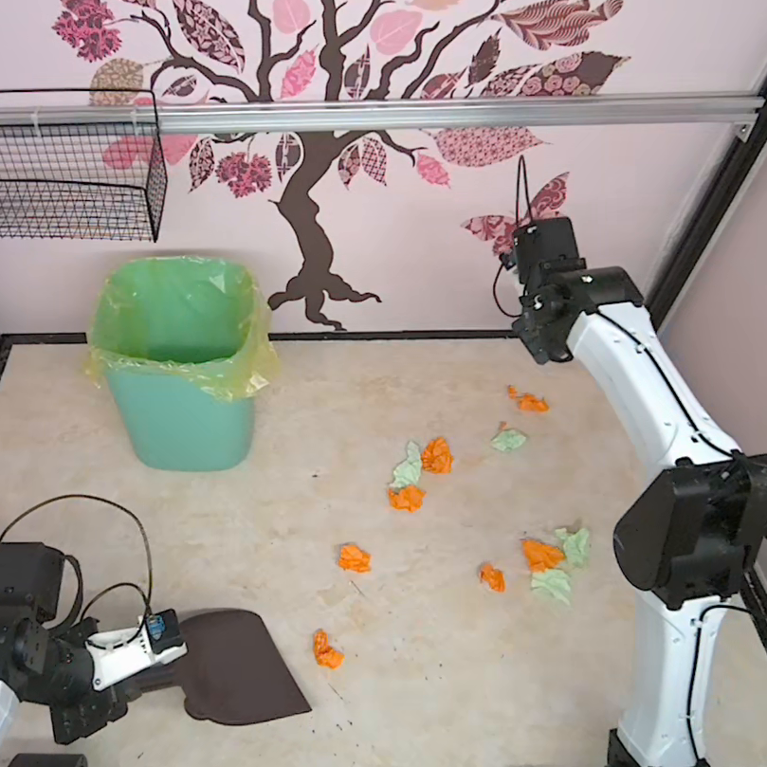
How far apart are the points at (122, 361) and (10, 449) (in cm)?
35.9
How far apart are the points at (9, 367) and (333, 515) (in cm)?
63.0
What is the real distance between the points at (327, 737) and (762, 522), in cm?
52.4
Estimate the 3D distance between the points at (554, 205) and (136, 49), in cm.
67.2
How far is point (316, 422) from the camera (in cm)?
112.5
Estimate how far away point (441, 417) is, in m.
1.13
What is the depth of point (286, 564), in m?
0.96
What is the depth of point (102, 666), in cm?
65.6
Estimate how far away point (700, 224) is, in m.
1.07
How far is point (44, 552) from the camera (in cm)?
62.6
